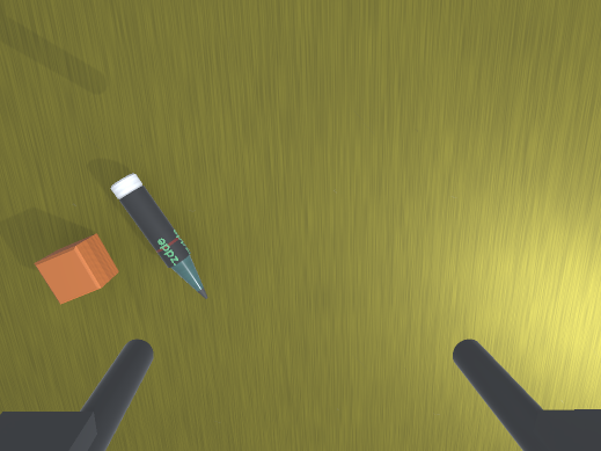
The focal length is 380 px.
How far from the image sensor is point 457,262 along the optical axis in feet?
0.811

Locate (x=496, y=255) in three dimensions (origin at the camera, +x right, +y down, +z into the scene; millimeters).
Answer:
(122, 19, 247)

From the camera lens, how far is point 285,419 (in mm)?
274

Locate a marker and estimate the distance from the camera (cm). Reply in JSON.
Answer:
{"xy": [156, 228], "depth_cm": 21.8}

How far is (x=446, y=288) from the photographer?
0.825 feet

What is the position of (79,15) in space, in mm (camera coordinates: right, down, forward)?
(-117, -111, 203)

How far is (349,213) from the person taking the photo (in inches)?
9.31

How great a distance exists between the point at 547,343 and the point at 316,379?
0.157 metres

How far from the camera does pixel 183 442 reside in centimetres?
27.7

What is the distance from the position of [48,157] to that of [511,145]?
269 mm

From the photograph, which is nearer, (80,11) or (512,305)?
(80,11)

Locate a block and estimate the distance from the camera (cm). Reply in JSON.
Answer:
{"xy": [78, 269], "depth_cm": 21.0}

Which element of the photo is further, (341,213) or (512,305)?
(512,305)

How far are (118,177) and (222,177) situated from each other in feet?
0.204

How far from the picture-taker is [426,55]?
0.707 feet

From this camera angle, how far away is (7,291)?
0.790 feet

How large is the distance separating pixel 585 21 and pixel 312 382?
0.263 metres

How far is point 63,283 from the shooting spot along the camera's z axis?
0.212 metres
